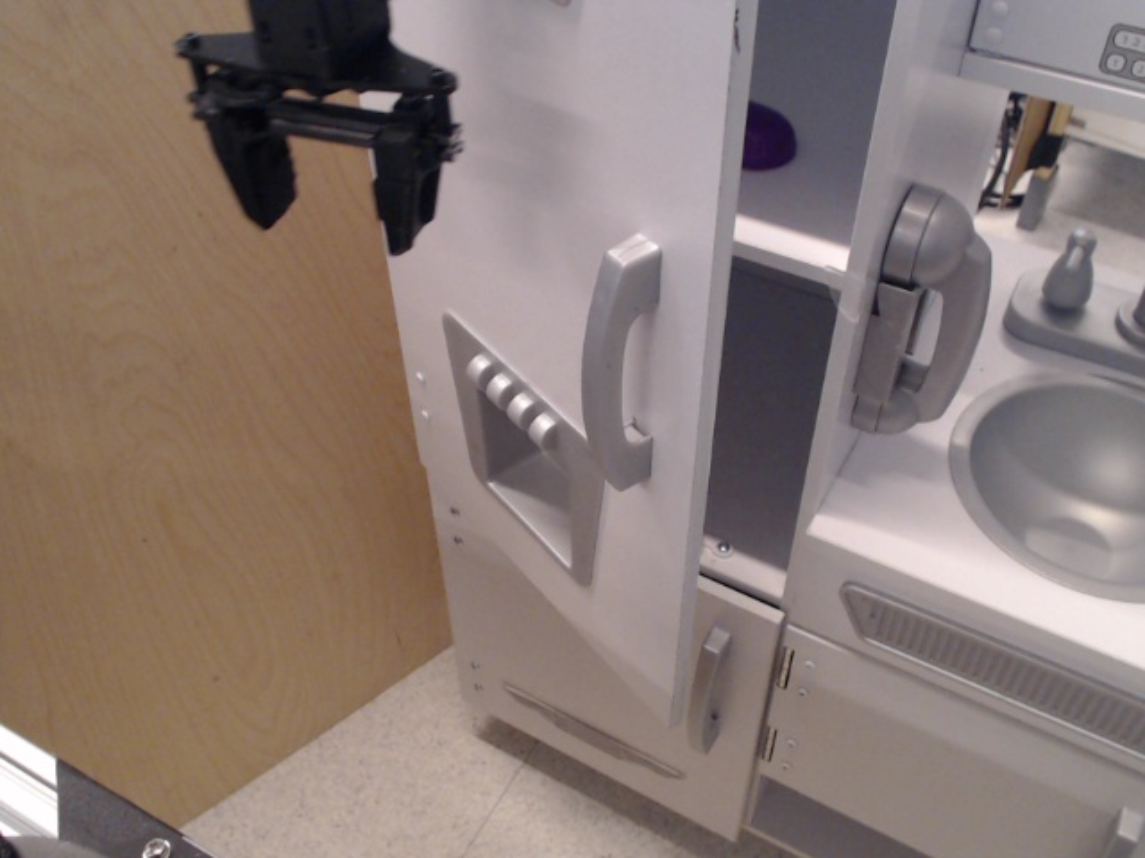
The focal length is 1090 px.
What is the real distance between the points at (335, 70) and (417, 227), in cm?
6.9
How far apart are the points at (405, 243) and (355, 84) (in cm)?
6.0
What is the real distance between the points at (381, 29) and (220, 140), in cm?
6.9
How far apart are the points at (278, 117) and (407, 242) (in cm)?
6.2
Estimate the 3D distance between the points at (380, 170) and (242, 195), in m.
0.065
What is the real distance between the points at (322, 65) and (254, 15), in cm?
2.6
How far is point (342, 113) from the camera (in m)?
0.378
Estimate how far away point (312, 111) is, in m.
0.379
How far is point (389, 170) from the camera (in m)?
0.371
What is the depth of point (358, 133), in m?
0.376
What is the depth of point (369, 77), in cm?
35.9
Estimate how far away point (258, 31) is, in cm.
35.2
